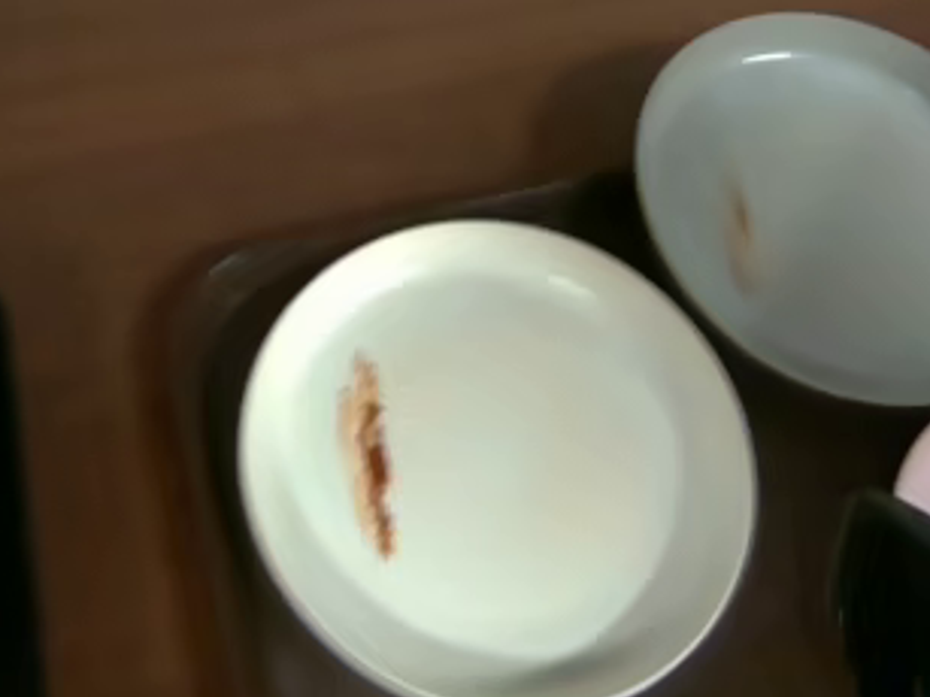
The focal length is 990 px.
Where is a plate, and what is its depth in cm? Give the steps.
Position in the image: (498, 477)
Endpoints: (310, 286), (681, 657)
Size in pixels = √((681 − 310)² + (657 − 286)²) = 525 px
Real size ≈ 18.6 cm
Distance from the camera = focal length × real size / size in pixels = 990 × 18.6 / 525 = 35.1 cm
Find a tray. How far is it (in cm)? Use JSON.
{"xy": [761, 689], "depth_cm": 33.8}
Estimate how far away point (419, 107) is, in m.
0.476
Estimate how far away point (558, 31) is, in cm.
50.9
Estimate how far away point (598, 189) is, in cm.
44.5
